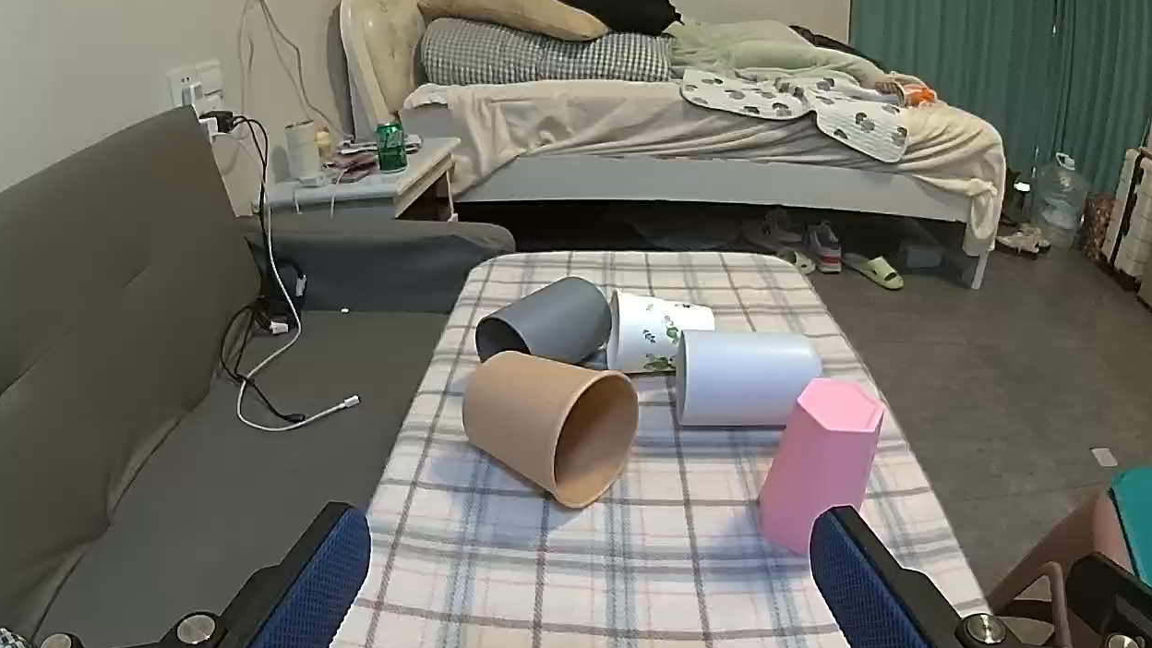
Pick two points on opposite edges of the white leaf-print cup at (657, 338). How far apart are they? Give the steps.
Physical size ~ 5.9 cm
Edge pixels: (651, 373), (664, 300)
Size in the image = sqrt((664 - 651)**2 + (373 - 300)**2) = 74 px
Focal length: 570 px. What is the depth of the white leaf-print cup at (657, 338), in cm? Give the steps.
Distance = focal length * physical size / size in the image = 570 * 5.9 / 74 = 45.4 cm
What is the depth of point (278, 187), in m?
1.193
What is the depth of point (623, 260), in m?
0.683
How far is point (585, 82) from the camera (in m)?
1.580
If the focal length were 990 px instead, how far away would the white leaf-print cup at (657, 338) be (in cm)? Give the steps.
Distance = focal length * physical size / size in the image = 990 * 5.9 / 74 = 78.9 cm
